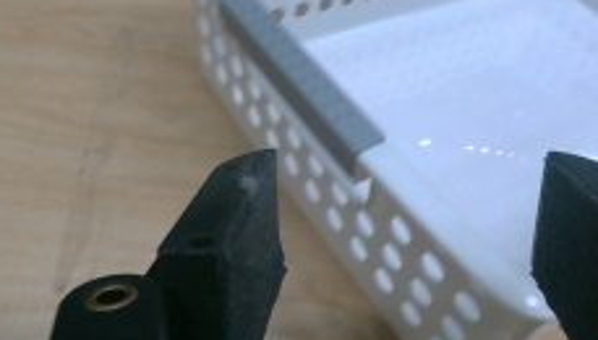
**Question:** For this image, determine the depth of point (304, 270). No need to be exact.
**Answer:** 0.22 m

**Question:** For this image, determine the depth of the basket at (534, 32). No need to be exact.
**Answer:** 0.34 m

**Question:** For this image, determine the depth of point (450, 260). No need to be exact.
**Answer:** 0.13 m

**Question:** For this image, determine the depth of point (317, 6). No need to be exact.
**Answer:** 0.29 m

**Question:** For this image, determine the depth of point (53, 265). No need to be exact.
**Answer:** 0.21 m

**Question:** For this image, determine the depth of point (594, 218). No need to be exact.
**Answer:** 0.08 m

